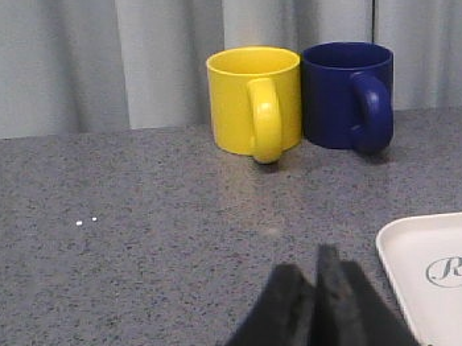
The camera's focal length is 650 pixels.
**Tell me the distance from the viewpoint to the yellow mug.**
56.7cm

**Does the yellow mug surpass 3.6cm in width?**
Yes

